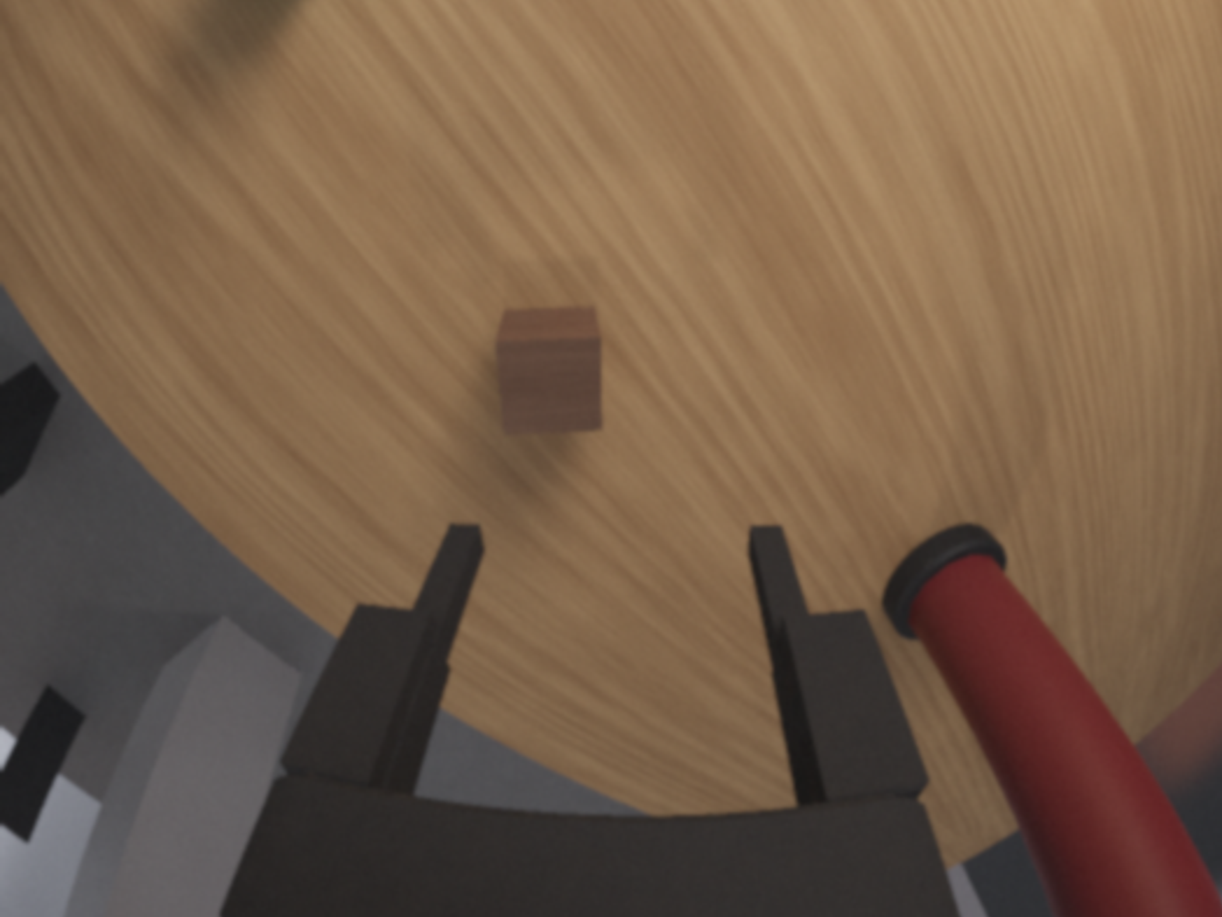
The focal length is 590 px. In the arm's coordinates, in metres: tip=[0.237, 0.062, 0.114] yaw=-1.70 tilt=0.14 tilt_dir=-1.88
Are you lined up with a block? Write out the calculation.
Block: at (549, 369)
Spot straight below the gripper: (591, 389)
Gap right in the picture ≈ -0.016 m
Gap up in the picture ≈ 0.026 m
Picture right, in the arm's axes = (cos(yaw), sin(yaw)) = (cos(-1.70), sin(-1.70)) = (-0.129, -0.992)
Picture up, in the arm's axes = (-sin(yaw), cos(yaw)) = (0.992, -0.129)
Move = gap right × picture right + gap up × picture up = -0.016 × (-0.129, -0.992) + 0.026 × (0.992, -0.129) = (0.028, 0.013) m
Goal = tip + move = (0.237, 0.062) + (0.028, 0.013) = (0.265, 0.075) m
Length of the move = √(0.028² + 0.013²) = 0.031 m
Lined up (within 0.02 m)? 0.031 ≥ 0.02, so no
